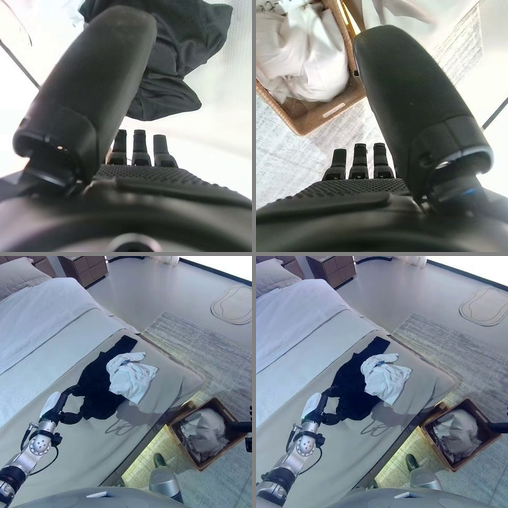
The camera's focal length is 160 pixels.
### Estimate the distance from the camera to the spot at pixel column 344, row 104. Roughly is fine. Write numbers in words.
Sixty-three centimetres

### Depth check: is the basket located at column 312, row 118 in front of the spot at pixel column 488, row 120 from the camera's point of view? (Y/N)
Y

### Determine whether the spot at pixel column 487, row 121 or the spot at pixel column 342, row 105 is closer to the camera.
The spot at pixel column 342, row 105

### Work out how far the spot at pixel column 327, row 94 is from the camera's viewpoint. Roughly is fine. Write numbers in words.
Sixty centimetres

### So how far away from us is the spot at pixel column 393, row 21 in this picture? Roughly is fine. Write numbers in words.
Forty-nine centimetres

### How far do you reckon the spot at pixel column 342, row 105 is from the basket located at column 312, row 118? Roughly is fine. Write numbers in words.
Twelve centimetres

### Between the spot at pixel column 344, row 104 and the spot at pixel column 488, row 120, what's the distance? Roughly is fine. Write numbers in words.
Two hundred ten centimetres

